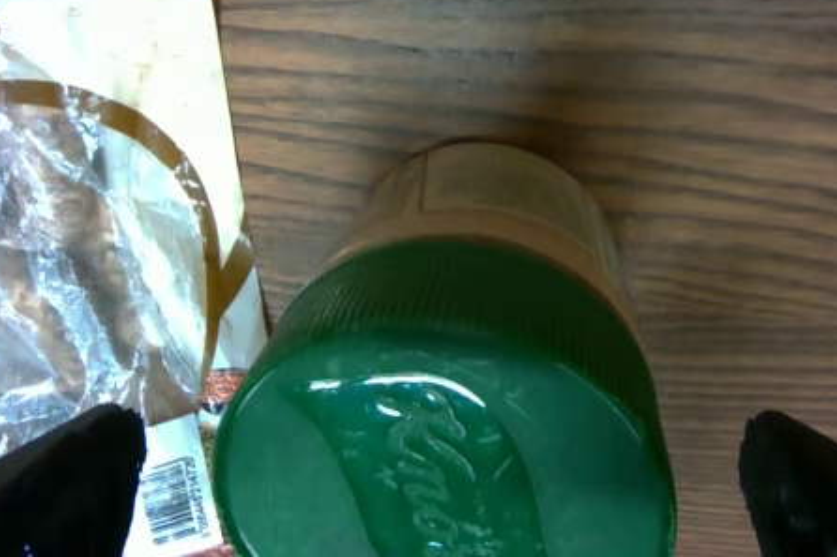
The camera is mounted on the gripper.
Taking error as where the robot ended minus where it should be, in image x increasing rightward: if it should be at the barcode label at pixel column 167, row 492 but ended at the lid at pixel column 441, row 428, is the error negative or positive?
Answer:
positive
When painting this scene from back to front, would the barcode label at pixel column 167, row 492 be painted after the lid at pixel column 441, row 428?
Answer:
no
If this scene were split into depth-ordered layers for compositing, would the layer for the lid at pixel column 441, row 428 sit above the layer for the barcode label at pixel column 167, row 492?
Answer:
yes
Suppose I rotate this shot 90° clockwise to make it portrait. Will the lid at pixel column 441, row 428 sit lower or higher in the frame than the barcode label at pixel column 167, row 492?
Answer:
lower
